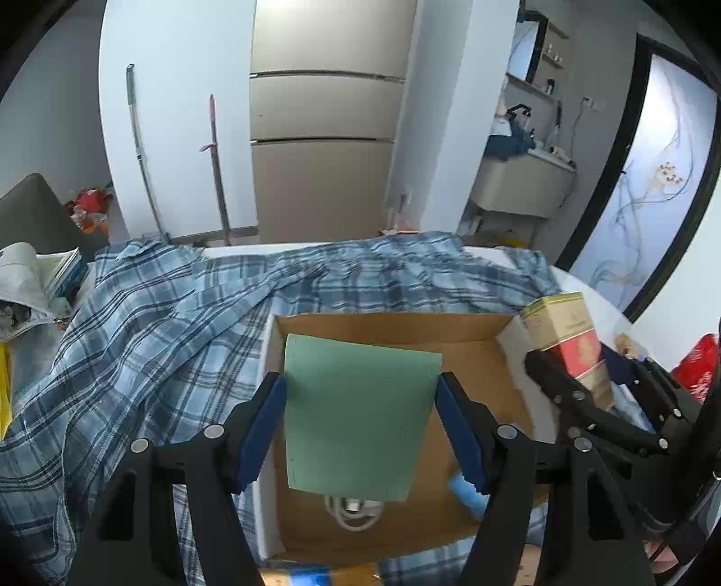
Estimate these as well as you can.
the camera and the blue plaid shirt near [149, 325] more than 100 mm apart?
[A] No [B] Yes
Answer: [B] Yes
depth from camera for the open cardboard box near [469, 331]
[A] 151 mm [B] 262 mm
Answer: [B] 262 mm
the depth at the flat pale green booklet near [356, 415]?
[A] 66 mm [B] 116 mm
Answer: [B] 116 mm
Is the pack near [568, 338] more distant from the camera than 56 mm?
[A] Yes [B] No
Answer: [A] Yes
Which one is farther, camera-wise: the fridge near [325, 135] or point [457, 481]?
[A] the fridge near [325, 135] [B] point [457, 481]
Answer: [A] the fridge near [325, 135]
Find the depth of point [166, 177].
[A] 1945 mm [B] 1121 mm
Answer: [B] 1121 mm
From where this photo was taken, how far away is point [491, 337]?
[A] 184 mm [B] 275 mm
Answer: [B] 275 mm
